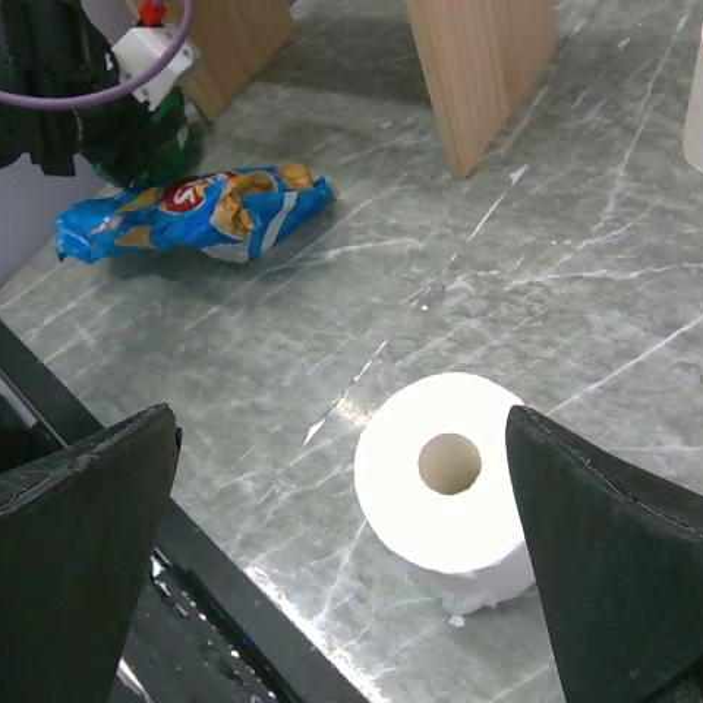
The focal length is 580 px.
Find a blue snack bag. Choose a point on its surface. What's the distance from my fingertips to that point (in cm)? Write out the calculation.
Where the fingertips would meet: at (339, 420), depth ≈ 14.9 cm
Blue snack bag: at (233, 216), depth ≈ 48.0 cm
Forward = object depth − fingertip depth = 48.0 − 14.9 = 33.1 cm
Right of the fingertips ≈ -10.0 cm
Down from the fingertips ≈ -13.0 cm
Total distance = √(forward² + right² + down²) = √(33.1² + (-10.0)² + (-13.0)²) = 36.9 cm
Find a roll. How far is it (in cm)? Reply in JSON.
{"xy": [434, 494], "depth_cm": 30.5}
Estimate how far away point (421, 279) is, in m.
0.510
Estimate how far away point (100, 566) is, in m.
0.106
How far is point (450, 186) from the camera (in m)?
0.556
